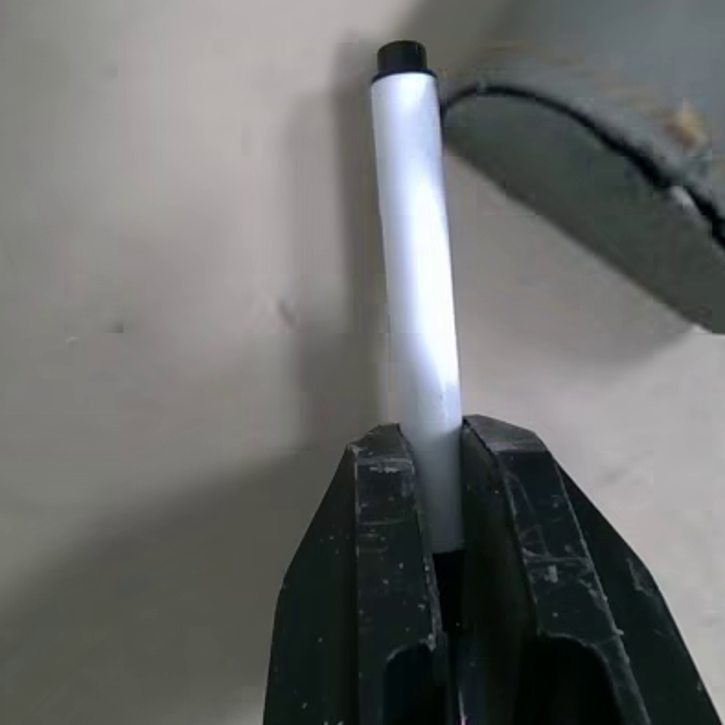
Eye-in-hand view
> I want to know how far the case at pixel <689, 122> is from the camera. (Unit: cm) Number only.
9.0
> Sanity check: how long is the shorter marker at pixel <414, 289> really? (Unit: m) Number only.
0.064
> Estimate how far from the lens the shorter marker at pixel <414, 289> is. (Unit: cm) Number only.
9.7
